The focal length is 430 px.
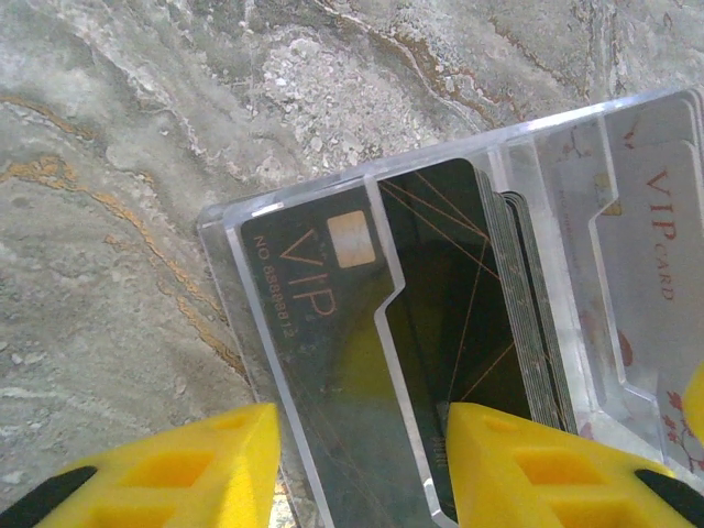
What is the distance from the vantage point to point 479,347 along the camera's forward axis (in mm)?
87

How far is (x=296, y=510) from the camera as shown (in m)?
0.116

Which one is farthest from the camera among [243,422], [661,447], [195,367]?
[661,447]

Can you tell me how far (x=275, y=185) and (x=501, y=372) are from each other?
0.073 m

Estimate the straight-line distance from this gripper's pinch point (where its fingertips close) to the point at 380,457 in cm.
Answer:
1.2

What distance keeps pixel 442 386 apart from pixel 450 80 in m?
0.117

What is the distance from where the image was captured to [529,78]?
18.9 cm

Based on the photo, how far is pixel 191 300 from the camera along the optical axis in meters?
0.102

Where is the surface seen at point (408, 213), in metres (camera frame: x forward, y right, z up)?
(0.086, 0.010, 0.010)

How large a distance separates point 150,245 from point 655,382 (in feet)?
0.435

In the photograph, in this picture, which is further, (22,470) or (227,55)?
(227,55)

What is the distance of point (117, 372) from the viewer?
0.093 m

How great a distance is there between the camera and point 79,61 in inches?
3.58

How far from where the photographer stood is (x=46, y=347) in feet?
0.281

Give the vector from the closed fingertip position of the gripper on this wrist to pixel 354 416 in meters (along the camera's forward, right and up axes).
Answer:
(0.006, -0.002, 0.000)

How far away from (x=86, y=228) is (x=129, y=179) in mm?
14

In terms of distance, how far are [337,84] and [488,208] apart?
0.231 ft

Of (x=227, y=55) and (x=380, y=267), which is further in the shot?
(x=227, y=55)

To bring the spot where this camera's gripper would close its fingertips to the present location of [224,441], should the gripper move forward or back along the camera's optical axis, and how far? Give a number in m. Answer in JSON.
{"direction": "back", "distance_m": 0.021}

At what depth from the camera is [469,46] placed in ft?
0.544

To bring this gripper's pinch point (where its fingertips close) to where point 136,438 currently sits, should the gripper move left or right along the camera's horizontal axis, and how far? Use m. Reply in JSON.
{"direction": "left", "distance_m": 0.050}

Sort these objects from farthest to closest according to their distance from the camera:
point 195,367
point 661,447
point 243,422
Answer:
point 661,447
point 195,367
point 243,422

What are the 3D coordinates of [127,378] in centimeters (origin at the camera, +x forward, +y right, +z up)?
(9.4, -5.0, -2.5)

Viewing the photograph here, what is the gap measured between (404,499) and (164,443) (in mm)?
58

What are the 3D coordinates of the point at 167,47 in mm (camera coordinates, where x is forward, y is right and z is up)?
(101, -45, 52)

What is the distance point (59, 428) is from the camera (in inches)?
3.40

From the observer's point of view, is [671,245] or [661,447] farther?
[661,447]
